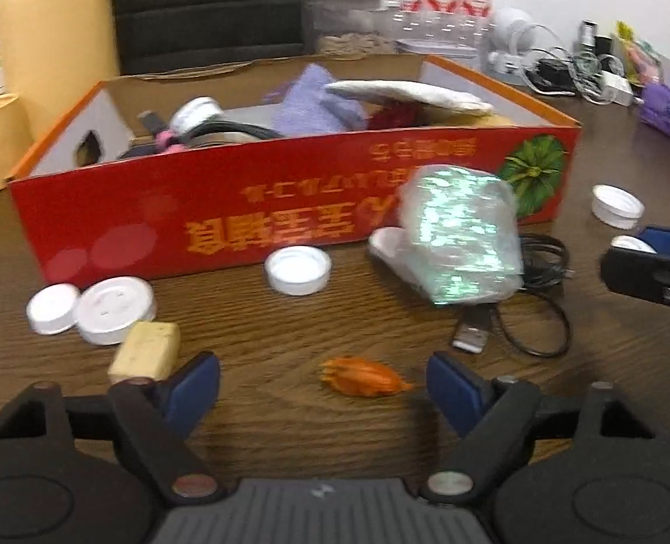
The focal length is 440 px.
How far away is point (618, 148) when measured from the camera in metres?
0.419

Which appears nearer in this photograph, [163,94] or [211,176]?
[211,176]

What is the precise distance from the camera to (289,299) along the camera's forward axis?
21.0 cm

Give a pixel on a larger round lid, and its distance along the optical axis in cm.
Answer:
[114,308], 18.6 cm

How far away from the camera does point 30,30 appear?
30.0 cm

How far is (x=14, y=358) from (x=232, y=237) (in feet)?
0.426

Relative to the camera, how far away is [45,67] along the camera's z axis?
0.328 m

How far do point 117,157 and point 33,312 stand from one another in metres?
0.182

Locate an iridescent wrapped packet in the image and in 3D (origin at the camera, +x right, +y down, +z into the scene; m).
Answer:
[461, 235], at (0.052, -0.015, 0.173)

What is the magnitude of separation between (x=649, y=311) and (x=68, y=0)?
1.769 feet

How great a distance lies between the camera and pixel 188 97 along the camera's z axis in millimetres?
367

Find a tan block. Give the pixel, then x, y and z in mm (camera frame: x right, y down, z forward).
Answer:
(146, 352), at (-76, 33, 164)

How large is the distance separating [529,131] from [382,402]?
0.170 meters

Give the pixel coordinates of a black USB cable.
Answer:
[531, 323]

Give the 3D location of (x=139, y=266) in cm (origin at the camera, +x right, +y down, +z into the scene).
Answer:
(-10.1, -0.2, 21.0)

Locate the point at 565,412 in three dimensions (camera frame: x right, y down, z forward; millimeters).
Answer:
(52, 33, 86)

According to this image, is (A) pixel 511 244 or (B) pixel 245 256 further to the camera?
(B) pixel 245 256

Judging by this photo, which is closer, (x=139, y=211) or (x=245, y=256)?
(x=139, y=211)

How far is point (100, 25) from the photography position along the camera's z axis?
0.354 metres

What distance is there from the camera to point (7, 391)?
0.502 ft

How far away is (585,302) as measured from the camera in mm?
209
